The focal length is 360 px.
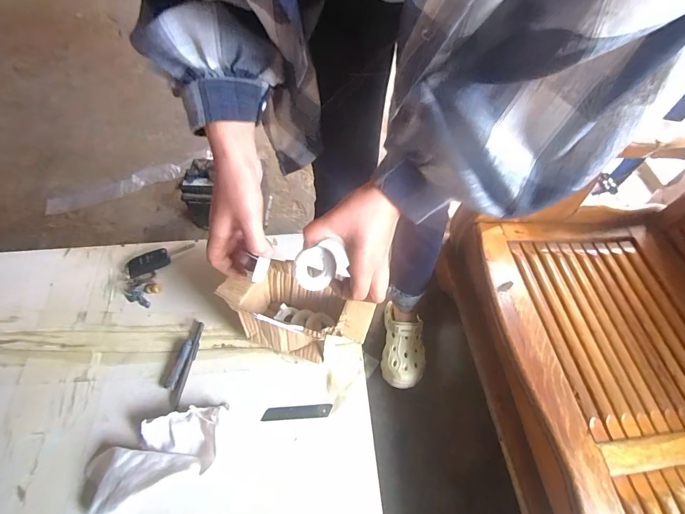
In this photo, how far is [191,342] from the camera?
1.768 ft

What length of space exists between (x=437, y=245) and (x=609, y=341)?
0.411 m

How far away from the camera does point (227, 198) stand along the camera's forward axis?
0.351 meters

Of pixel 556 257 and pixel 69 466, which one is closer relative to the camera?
pixel 69 466

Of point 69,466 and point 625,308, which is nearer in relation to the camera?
point 69,466

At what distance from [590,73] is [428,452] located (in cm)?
84.9

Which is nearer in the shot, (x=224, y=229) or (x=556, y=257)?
(x=224, y=229)

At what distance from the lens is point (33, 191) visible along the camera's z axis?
1154 millimetres

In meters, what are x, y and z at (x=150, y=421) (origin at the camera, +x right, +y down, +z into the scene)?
(-0.250, 0.214, 0.467)

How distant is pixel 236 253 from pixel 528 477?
0.700 metres

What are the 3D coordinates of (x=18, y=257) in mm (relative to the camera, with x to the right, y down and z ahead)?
(-554, 1, 611)

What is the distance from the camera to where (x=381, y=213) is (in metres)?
0.353

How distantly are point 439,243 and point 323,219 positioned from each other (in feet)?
1.648

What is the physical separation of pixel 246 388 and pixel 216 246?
24.1 centimetres

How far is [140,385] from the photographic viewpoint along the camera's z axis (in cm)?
51.1

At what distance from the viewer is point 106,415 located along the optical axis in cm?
48.9

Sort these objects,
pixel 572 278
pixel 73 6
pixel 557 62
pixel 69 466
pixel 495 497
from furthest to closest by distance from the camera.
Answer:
pixel 73 6 → pixel 572 278 → pixel 495 497 → pixel 69 466 → pixel 557 62

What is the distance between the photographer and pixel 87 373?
1.691ft

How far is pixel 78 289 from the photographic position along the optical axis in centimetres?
58.4

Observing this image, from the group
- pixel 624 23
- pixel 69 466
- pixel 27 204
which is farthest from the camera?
pixel 27 204

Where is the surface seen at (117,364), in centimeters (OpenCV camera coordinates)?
(-33.1, 15.8, 52.5)

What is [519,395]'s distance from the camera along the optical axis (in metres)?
0.716

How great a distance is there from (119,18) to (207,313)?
2.154 metres
